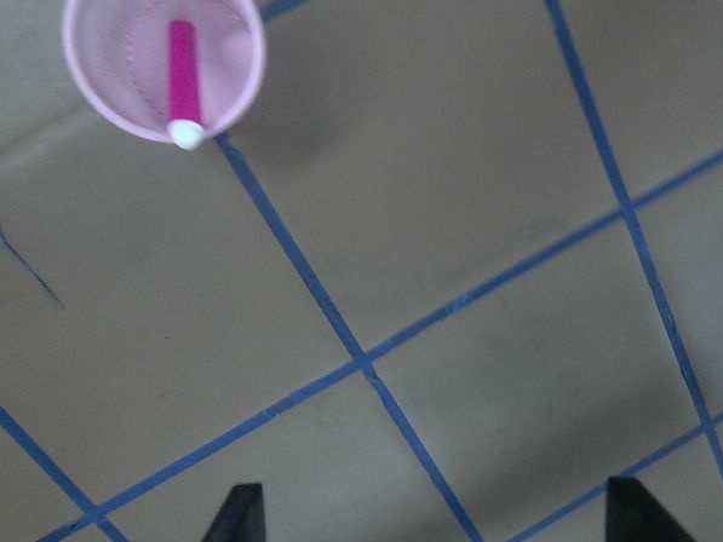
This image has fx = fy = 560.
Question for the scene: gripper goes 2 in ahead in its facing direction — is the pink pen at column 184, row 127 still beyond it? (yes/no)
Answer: yes
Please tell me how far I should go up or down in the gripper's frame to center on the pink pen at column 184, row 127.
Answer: 4.8 in up
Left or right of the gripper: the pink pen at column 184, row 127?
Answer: left
